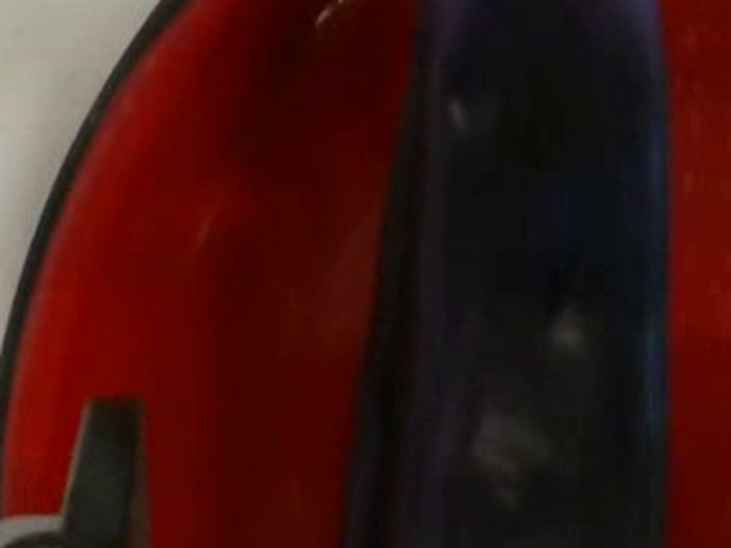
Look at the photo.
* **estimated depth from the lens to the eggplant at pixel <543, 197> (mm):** 194
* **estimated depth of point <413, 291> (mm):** 203
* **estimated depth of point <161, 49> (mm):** 216
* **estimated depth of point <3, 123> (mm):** 253
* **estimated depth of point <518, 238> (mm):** 196
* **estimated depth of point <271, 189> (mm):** 240
